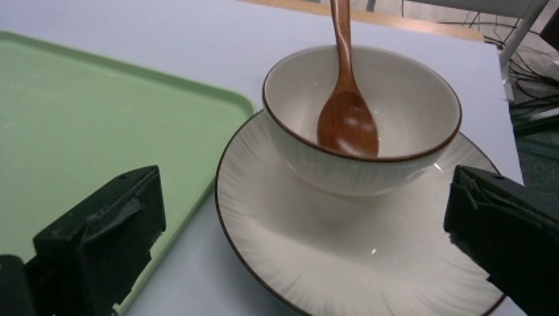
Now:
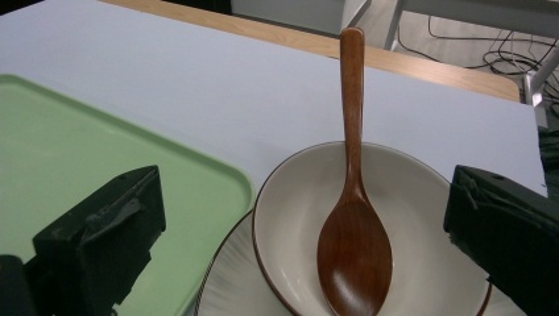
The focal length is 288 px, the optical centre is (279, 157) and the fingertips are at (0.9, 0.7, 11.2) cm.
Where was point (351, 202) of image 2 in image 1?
[344, 91]
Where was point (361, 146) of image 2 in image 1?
[352, 48]
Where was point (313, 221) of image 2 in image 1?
[312, 117]
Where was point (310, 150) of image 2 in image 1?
[304, 53]
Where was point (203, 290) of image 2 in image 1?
[218, 177]
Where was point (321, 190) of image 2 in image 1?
[317, 94]
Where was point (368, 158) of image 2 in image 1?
[359, 61]
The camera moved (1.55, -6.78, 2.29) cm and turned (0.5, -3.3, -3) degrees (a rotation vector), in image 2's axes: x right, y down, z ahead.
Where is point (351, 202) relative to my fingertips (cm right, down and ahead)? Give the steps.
Same point in image 1: (344, 91)
Lens distortion: small
With the camera's turn undone = (344, 91) rotated by (-0.5, 3.3, 3) degrees = (365, 97)
Parallax in y = 97 − 202 = -105 px
Pixels from centre = 97 − 157 = -60 px
Depth = (focal length × move down − pixels from centre × move ahead) / parallax = (288 × (-6.78) − (-60) × 2.29) / (-105) = (-1952.64 − (-137.4)) / (-105) = -1815.24 / (-105) = 17.3 cm
Right of the camera = (x − centre x) × depth / focal length = (351 − 279) × 17.3 / 288 = 4.3 cm
Down from the camera = (y − centre y) × depth / focal length = (202 − 157) × 17.3 / 288 = 2.7 cm
From the fingertips = (right, down, depth) − fingertips = (4.3, 2.7, 17.3) − (0.9, 0.7, 11.2) = (3.4, 2.0, 6.1) cm
Between the fingers? no
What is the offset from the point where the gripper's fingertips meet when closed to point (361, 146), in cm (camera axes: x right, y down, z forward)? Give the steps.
Same point in image 1: (352, 48)
Lens distortion: small
With the camera's turn undone = (352, 48) rotated by (-0.5, 3.3, 3) degrees = (375, 53)
Parallax in y = 53 − 146 = -93 px
Pixels from centre = 53 − 157 = -104 px
Depth = (focal length × move down − pixels from centre × move ahead) / parallax = (288 × (-6.78) − (-104) × 2.29) / (-93) = (-1952.64 − (-238.16)) / (-93) = -1714.48 / (-93) = 18.4 cm
Right of the camera = (x − centre x) × depth / focal length = (361 − 279) × 18.4 / 288 = 5.2 cm
Down from the camera = (y − centre y) × depth / focal length = (146 − 157) × 18.4 / 288 = -0.7 cm
From the fingertips = (right, down, depth) − fingertips = (5.2, -0.7, 18.4) − (0.9, 0.7, 11.2) = (4.3, -1.4, 7.2) cm
Between the fingers? no
